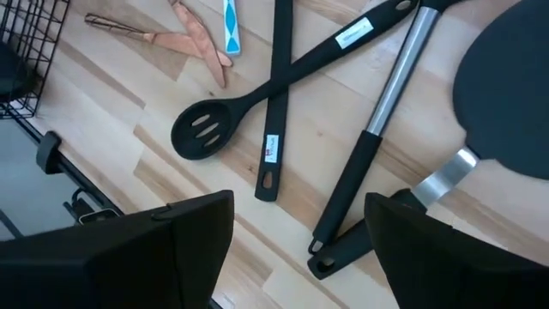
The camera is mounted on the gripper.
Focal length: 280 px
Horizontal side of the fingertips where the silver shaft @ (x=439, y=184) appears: right
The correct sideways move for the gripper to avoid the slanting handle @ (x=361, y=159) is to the left.
